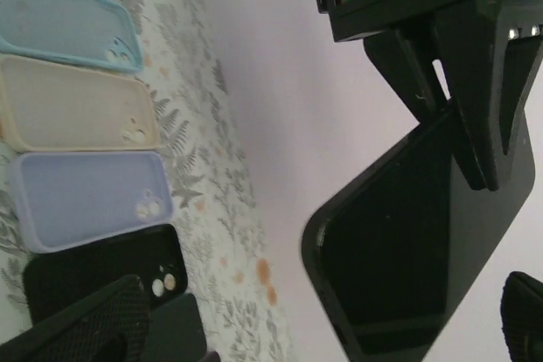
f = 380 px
Does the end effector have to travel left to line up with the black phone at column 176, row 339?
yes
Does the end effector have to travel left to line up with the light blue case at column 50, row 21?
yes
In the end effector frame, what up/down move lines me up with the black phone at column 176, row 339? (in cm) Positive means down.
24.0
how far up or down should you move the gripper, in its own frame, to line up on the light blue case at column 50, row 21? (in cm) Positive means down.
-4.5
